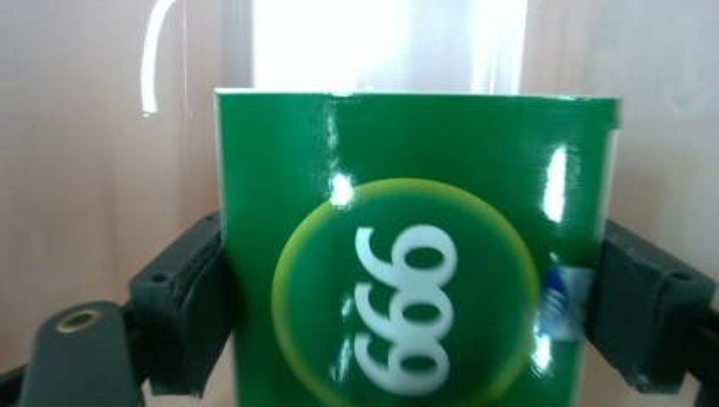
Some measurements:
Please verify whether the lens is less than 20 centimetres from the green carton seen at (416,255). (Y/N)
Y

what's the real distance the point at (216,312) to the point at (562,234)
roughly 7.1 centimetres

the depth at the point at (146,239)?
Approximately 18.9 centimetres.

